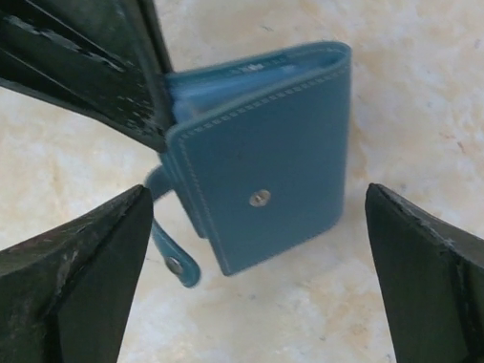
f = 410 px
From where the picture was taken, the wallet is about 0.164 m away.
